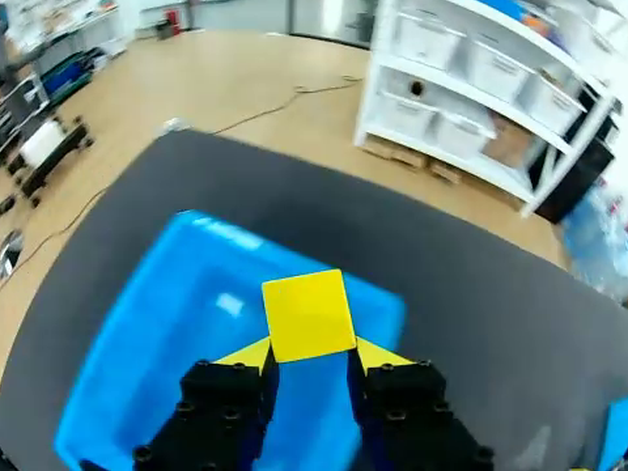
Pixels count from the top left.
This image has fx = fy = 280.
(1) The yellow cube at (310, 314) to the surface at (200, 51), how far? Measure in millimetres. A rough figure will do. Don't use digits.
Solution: three thousand sixty millimetres
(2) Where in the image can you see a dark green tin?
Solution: not in frame
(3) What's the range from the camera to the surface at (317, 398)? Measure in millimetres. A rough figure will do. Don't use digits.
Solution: one hundred eighty-nine millimetres
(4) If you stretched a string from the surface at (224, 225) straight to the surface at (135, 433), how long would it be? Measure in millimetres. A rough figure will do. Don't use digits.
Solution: one hundred ninety-seven millimetres
